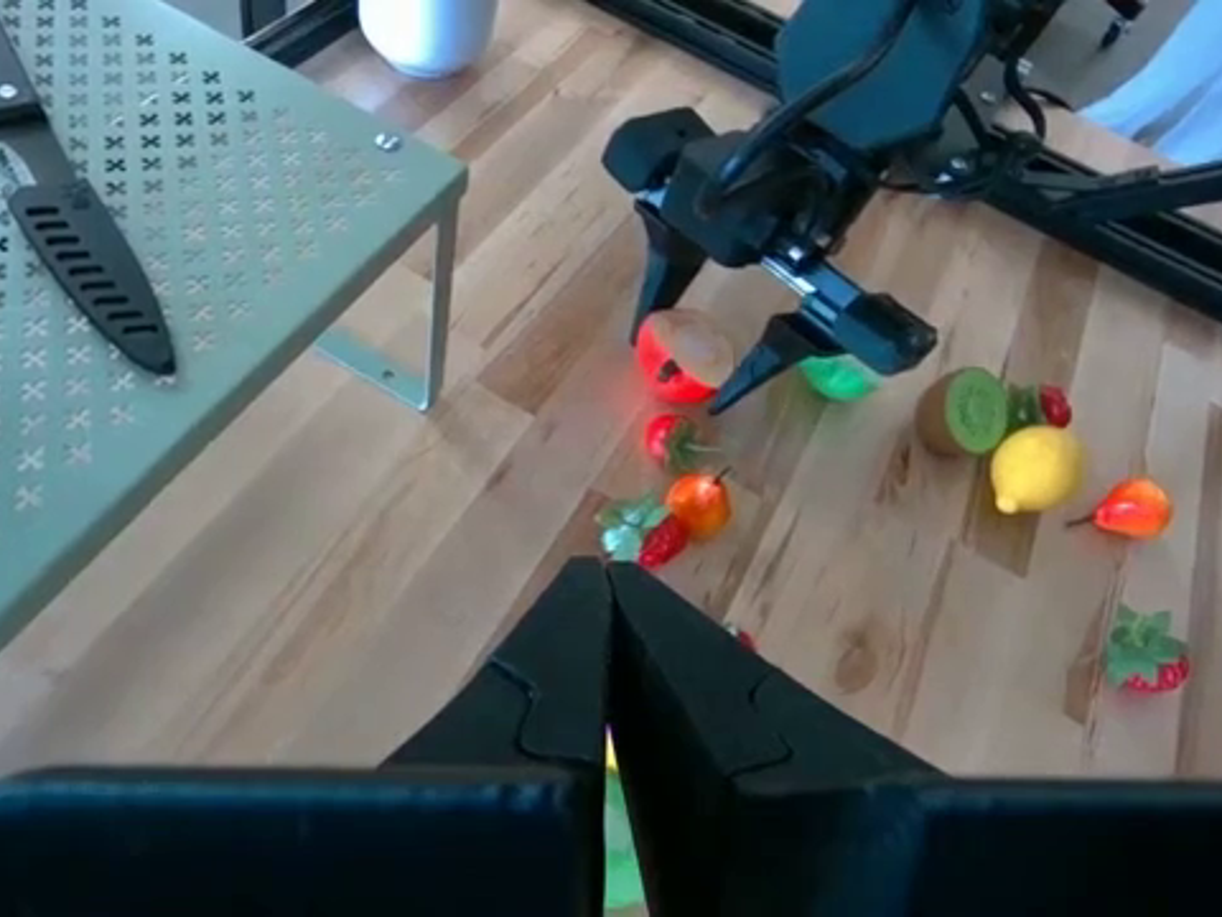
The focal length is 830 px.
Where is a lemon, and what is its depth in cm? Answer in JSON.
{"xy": [1039, 459], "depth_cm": 42.9}
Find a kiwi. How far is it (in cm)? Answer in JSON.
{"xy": [961, 419], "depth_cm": 44.4}
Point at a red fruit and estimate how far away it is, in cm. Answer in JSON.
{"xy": [665, 538], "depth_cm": 38.3}
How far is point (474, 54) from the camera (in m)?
0.563
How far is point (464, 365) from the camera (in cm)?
44.3
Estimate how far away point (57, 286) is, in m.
0.236
